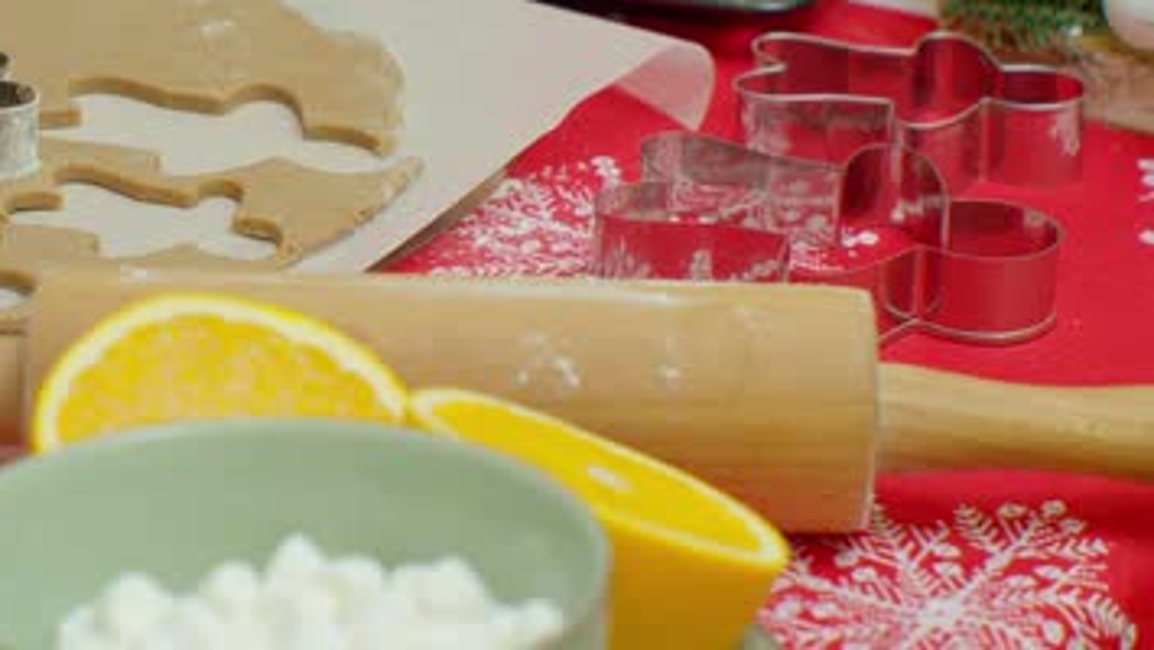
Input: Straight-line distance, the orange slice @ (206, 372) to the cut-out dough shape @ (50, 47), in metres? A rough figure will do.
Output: 0.34m
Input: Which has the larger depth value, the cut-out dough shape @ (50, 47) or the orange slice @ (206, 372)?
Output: the cut-out dough shape
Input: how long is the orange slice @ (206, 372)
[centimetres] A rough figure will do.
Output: 8cm
